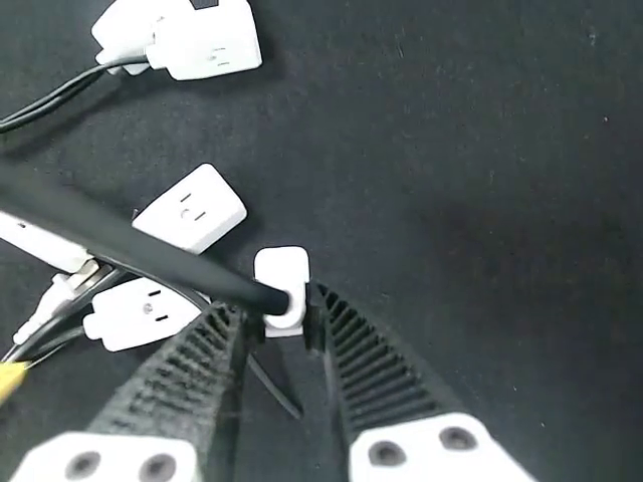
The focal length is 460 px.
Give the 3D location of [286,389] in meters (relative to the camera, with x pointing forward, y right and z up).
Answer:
(0.218, -0.014, -0.074)

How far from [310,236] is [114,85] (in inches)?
5.38

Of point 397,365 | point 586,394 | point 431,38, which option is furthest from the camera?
point 431,38

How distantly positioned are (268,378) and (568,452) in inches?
5.49

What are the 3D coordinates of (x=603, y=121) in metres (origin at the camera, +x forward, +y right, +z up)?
(0.229, 0.144, 0.056)

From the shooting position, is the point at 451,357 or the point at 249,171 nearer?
the point at 451,357

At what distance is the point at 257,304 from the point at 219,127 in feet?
0.50

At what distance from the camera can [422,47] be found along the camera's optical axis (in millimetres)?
241

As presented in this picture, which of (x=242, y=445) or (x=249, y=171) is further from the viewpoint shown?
(x=249, y=171)

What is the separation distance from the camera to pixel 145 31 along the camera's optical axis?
0.23 m

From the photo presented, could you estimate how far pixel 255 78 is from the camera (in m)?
0.24

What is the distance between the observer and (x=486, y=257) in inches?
8.72

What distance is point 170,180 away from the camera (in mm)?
239

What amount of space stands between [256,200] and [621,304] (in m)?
0.18

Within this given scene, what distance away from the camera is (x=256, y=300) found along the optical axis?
0.368 feet

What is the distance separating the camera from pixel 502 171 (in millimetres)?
228

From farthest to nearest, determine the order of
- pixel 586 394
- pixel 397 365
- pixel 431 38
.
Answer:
pixel 431 38
pixel 586 394
pixel 397 365

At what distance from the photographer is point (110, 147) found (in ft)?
0.80

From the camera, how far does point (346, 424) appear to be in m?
0.08

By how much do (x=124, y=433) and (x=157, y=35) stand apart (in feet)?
0.67

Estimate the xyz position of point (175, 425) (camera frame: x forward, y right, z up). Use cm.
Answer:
(8.2, -2.5, -3.4)

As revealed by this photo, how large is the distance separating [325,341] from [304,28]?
19.2cm
